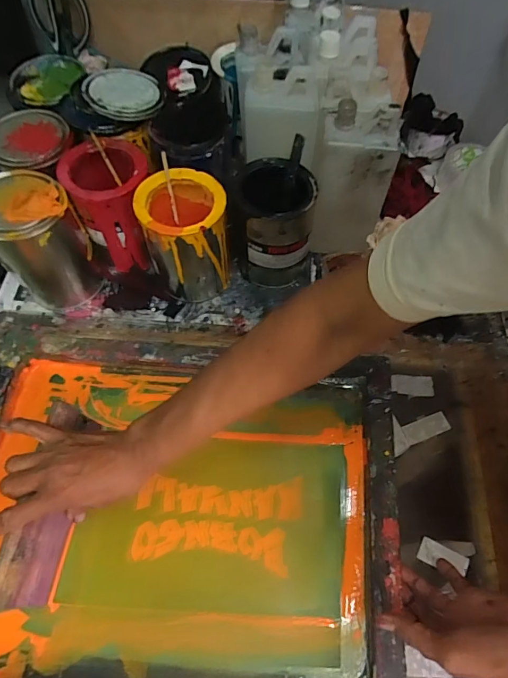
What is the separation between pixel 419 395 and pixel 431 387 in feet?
0.070

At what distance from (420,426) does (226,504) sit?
27.1cm

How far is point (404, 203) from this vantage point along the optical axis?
2.190 feet

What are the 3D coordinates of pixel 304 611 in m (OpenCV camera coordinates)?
(0.056, 0.293, 0.415)

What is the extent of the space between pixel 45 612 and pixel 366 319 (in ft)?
1.459

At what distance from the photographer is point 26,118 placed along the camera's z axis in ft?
1.987

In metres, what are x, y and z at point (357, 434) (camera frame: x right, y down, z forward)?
(0.134, 0.124, 0.505)

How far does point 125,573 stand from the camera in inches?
17.66

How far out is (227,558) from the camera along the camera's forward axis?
1.462ft

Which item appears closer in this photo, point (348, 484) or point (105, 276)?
point (348, 484)

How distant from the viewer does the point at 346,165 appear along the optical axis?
1.706 ft

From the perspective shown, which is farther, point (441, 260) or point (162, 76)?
point (162, 76)

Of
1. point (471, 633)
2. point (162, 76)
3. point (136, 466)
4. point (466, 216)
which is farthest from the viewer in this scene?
point (162, 76)

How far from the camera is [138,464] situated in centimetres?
40.5

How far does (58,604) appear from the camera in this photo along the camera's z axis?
433 mm

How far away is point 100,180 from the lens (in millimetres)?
598

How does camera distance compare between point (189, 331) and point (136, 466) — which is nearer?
point (136, 466)

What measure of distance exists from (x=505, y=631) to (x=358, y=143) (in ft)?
1.691

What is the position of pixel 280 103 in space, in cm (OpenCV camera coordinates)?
(3.8, -28.7, 53.8)

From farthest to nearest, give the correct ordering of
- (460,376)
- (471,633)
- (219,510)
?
(460,376) → (219,510) → (471,633)

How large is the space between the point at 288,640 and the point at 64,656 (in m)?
0.226

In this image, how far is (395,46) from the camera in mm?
700

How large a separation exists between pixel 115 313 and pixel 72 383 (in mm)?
116
